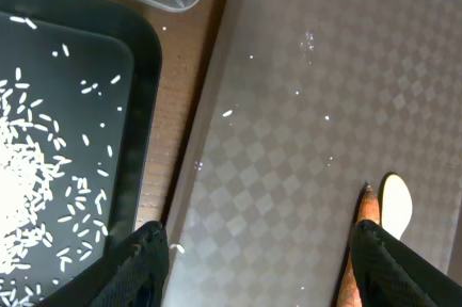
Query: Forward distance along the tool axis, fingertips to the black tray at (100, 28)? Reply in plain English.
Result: The approach depth from the fingertips to the black tray at (100, 28) is about 12.7 cm.
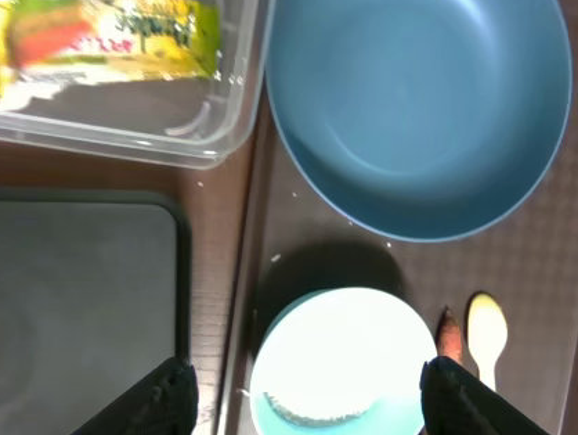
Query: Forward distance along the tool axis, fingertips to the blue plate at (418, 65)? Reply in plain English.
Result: The approach depth from the fingertips to the blue plate at (418, 65) is about 26.0 cm.
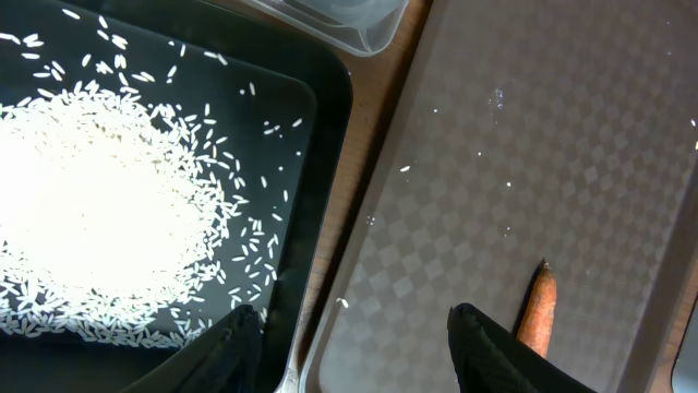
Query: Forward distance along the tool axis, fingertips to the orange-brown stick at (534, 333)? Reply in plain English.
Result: The approach depth from the fingertips to the orange-brown stick at (534, 333) is about 11.2 cm.
